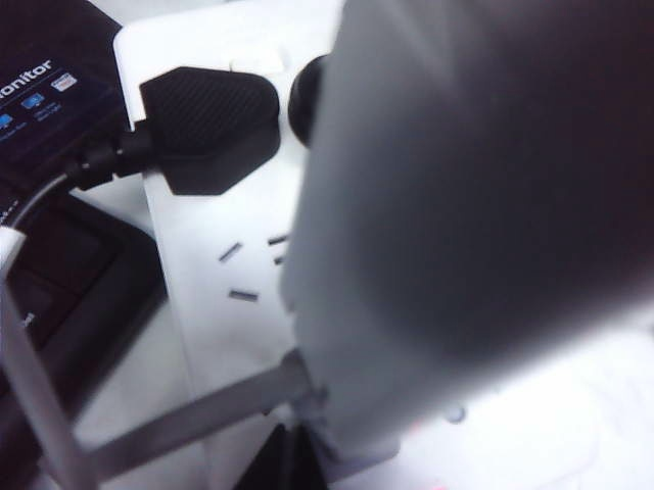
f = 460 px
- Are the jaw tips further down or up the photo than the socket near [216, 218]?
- Down.
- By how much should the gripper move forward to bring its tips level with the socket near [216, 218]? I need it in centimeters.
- 5.5 cm.
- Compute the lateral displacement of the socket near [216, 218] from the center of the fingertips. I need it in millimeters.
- 26 mm left.
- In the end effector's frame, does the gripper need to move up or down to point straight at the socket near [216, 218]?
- Up.
